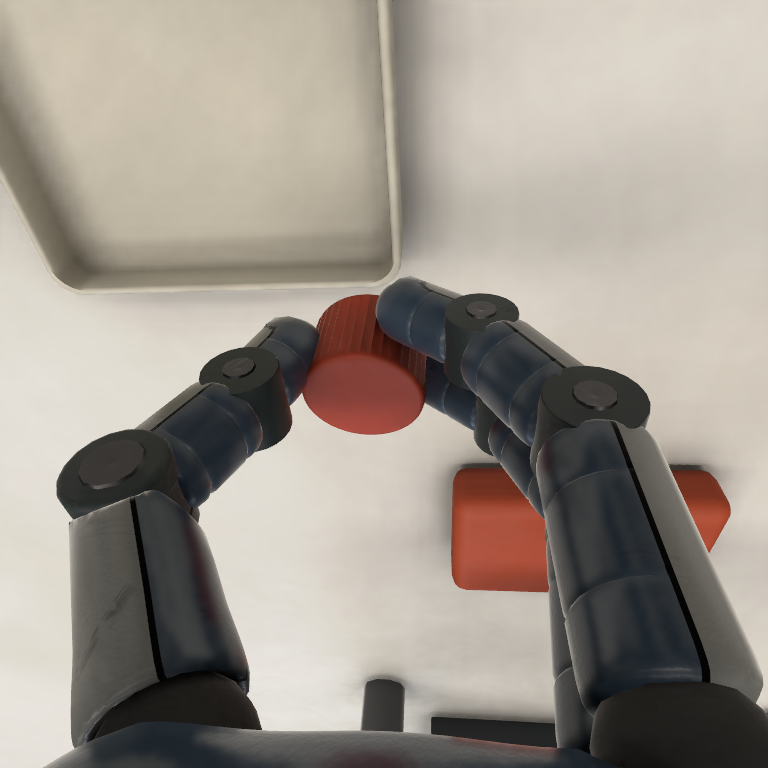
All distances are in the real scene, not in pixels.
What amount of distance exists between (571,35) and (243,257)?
5.13 inches

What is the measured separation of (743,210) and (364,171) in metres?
0.133

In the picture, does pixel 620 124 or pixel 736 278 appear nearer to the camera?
pixel 620 124

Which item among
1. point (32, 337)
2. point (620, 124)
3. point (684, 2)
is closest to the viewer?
point (684, 2)

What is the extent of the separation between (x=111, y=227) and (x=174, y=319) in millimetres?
46

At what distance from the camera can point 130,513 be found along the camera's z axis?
72 millimetres

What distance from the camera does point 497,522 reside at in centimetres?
25.3

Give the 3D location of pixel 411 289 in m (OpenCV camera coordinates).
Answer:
(0.005, -0.019, 0.103)

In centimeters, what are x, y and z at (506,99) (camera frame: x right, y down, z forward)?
(3.9, -9.1, 16.5)

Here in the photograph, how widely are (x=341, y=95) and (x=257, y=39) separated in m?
0.028

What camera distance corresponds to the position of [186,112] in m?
0.168

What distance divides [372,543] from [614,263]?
0.215 m

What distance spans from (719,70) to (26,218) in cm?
22.7

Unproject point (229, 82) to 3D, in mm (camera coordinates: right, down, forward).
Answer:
(-48, -94, 162)

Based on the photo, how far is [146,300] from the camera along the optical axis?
22.2 centimetres

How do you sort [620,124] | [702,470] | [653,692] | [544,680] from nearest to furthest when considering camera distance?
1. [653,692]
2. [620,124]
3. [702,470]
4. [544,680]

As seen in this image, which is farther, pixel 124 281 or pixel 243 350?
pixel 124 281

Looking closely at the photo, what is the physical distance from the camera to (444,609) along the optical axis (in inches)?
14.48

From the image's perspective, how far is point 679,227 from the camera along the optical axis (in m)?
0.186

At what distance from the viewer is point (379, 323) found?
0.354 feet

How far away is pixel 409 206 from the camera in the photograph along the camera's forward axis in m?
0.189

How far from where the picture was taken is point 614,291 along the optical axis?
0.204m

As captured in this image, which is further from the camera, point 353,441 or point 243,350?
point 353,441
